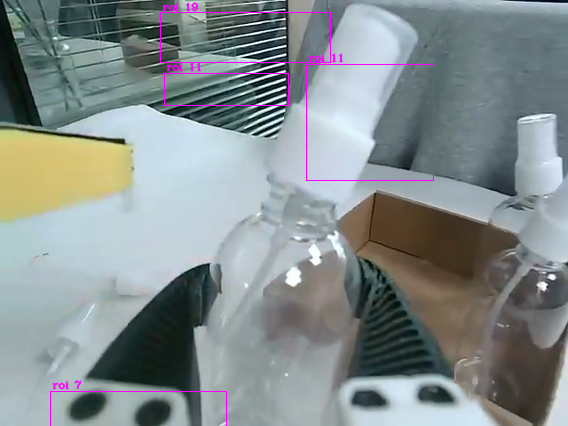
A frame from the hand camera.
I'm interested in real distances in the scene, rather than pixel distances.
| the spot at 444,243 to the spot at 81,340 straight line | 28.4 centimetres |
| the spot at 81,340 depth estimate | 28.5 centimetres |
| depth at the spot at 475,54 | 40.3 centimetres |
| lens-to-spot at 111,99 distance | 81.3 centimetres |
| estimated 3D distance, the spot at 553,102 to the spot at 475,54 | 8.6 centimetres |
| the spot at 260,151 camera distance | 57.4 centimetres |
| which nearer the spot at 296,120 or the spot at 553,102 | The spot at 296,120 |
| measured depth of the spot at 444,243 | 32.9 centimetres |
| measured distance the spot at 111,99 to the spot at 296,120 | 81.8 centimetres |
